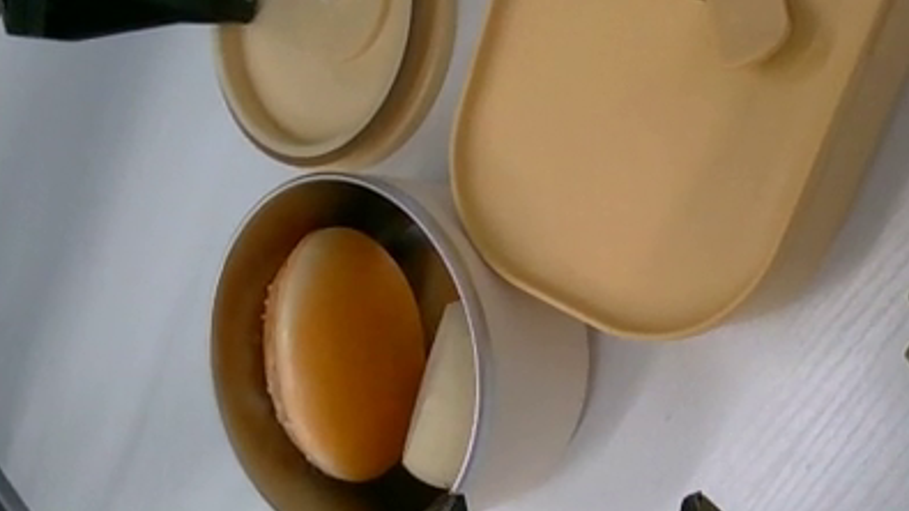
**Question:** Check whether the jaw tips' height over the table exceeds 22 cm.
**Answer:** No.

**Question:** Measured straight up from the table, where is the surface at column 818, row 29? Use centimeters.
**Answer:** 4.7 cm.

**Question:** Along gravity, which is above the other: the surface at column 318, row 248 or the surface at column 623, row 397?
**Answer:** The surface at column 318, row 248.

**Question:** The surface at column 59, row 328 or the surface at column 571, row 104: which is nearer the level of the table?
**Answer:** The surface at column 59, row 328.

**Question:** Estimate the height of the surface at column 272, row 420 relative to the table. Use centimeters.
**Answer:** 5.2 cm.

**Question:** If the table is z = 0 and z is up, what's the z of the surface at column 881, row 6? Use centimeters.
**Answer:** 4.7 cm.

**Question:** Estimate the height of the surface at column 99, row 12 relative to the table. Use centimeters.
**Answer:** 6.5 cm.

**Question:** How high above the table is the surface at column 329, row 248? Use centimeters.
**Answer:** 4.5 cm.

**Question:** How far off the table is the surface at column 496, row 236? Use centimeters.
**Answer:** 4.8 cm.

